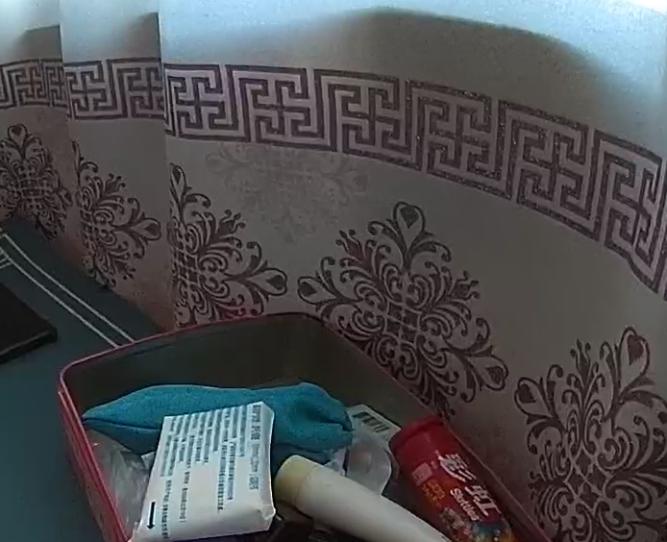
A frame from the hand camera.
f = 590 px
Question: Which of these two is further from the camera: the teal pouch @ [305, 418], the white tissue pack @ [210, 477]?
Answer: the teal pouch

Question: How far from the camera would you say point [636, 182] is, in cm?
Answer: 23.4 centimeters

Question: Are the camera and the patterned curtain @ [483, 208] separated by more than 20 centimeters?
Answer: yes

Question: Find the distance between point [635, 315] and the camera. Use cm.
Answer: 23.1 centimeters

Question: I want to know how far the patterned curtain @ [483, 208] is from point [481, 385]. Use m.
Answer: 0.101 meters

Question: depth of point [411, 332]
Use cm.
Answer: 36.0 centimeters

